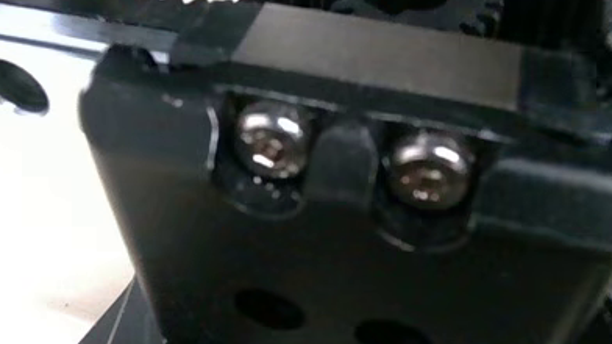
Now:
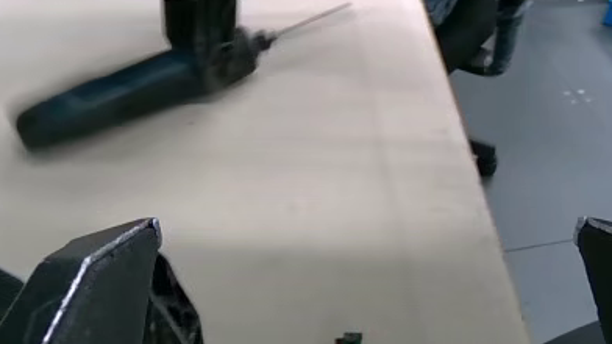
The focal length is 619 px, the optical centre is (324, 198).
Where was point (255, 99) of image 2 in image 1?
out of view
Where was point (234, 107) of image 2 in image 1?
out of view
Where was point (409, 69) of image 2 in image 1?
out of view
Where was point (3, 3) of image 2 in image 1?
out of view
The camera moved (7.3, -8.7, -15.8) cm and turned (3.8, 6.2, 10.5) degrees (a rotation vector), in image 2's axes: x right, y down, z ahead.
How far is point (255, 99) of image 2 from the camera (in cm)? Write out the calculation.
Same point in image 1: out of view, so can't triangulate
Depth by eye ≈ 43.4 cm
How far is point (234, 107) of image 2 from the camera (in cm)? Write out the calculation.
Same point in image 1: out of view, so can't triangulate
Depth by eye ≈ 42.9 cm
